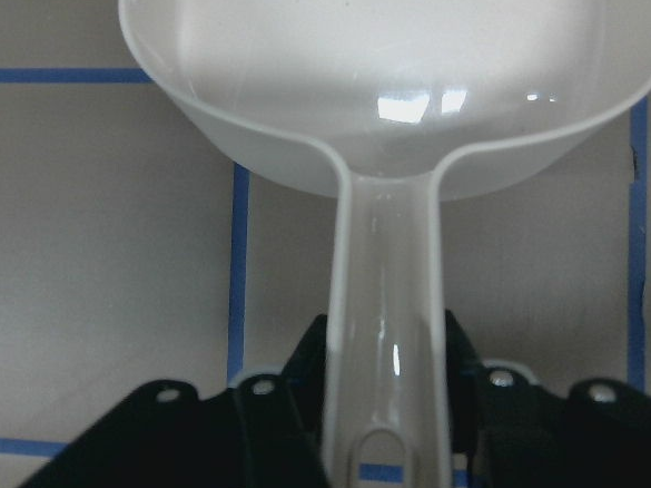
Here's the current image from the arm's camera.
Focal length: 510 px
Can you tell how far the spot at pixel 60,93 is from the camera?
approximately 35.4 cm
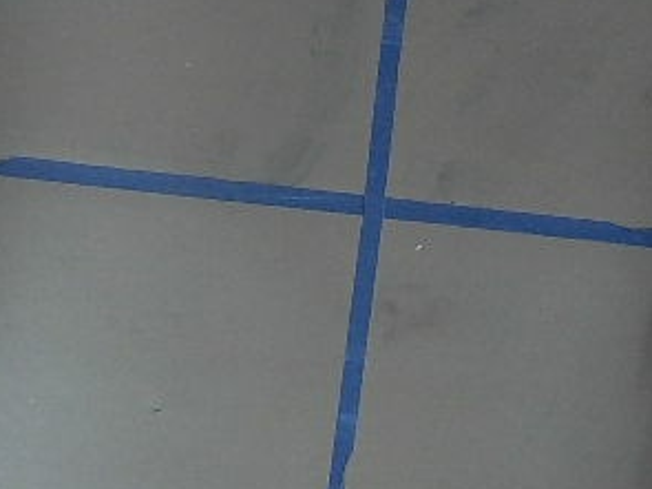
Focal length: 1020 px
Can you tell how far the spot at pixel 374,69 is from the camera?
approximately 49.1 cm
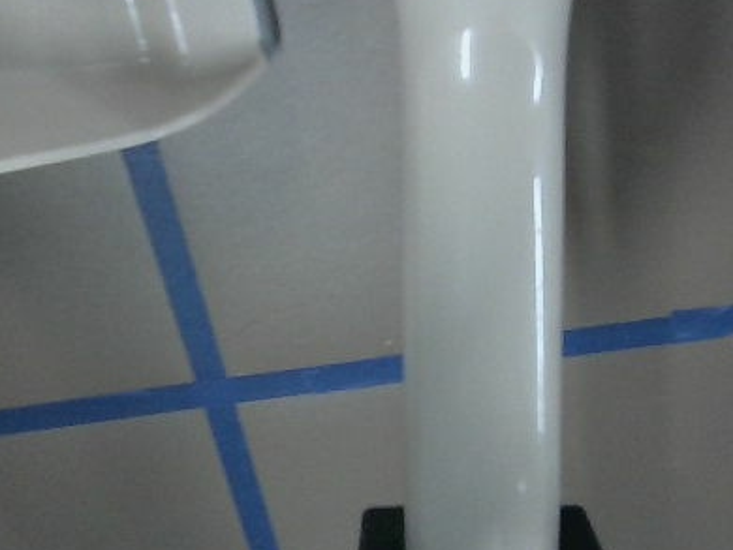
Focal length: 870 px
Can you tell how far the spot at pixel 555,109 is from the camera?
approximately 11.1 cm
